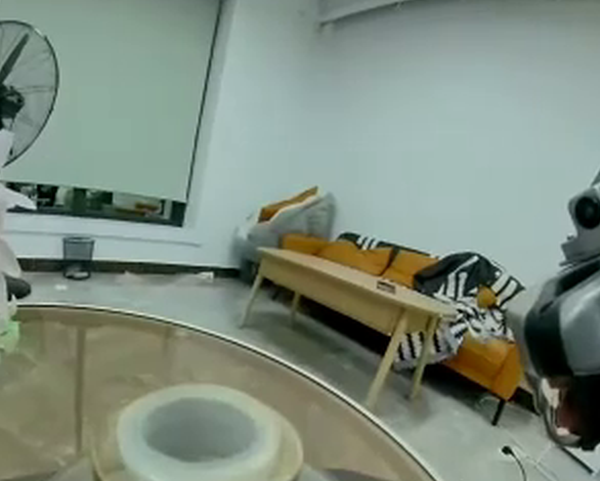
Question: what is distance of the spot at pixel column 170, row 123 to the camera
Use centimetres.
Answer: 247.7 centimetres

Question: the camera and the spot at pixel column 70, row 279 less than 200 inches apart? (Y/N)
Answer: Y

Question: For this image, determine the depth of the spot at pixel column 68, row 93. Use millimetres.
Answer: 1834 millimetres

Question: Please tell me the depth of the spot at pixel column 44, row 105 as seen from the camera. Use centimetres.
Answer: 113.8 centimetres

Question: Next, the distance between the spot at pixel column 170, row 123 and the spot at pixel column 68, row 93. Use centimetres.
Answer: 85.8 centimetres

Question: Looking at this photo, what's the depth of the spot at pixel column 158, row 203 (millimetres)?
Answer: 2656 millimetres

